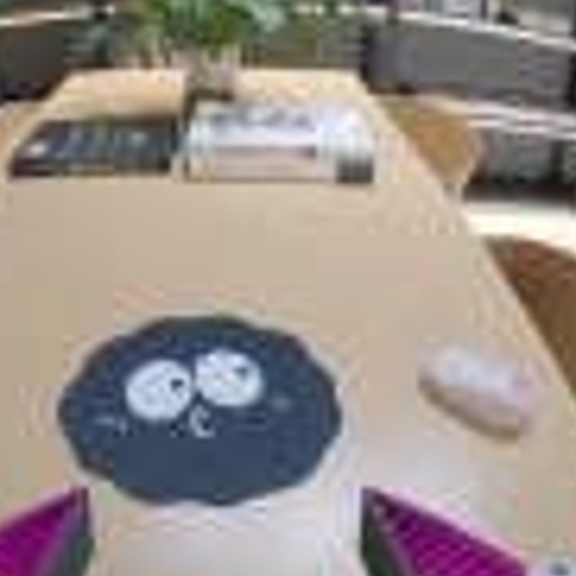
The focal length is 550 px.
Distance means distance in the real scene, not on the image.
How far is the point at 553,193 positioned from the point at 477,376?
8.521ft

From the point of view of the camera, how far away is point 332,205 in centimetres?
72.1

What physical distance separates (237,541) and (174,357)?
0.18 meters

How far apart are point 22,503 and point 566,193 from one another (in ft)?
9.69

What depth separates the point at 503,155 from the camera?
267.1 cm

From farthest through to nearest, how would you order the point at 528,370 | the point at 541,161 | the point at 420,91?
the point at 541,161 > the point at 420,91 > the point at 528,370

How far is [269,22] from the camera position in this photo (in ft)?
2.46

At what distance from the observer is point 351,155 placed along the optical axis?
0.76 metres

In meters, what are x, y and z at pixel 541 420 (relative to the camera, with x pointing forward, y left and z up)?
(0.437, -0.223, -0.114)

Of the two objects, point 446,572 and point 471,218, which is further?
point 471,218

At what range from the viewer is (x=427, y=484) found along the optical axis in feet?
1.25

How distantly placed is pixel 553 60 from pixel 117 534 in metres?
2.88

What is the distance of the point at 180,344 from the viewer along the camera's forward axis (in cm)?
47.9

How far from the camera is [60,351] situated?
1.519 feet

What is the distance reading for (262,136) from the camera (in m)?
0.77

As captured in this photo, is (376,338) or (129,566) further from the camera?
(376,338)

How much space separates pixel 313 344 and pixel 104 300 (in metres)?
0.21

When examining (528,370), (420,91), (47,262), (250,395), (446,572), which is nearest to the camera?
(446,572)

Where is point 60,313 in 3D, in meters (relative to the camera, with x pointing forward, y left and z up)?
(0.504, 0.219, -0.025)

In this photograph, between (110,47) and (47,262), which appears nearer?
(47,262)

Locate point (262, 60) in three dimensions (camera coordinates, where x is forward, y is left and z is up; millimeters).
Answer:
(2266, 90, 988)

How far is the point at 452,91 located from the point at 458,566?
2565 mm

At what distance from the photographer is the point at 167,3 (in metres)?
0.77
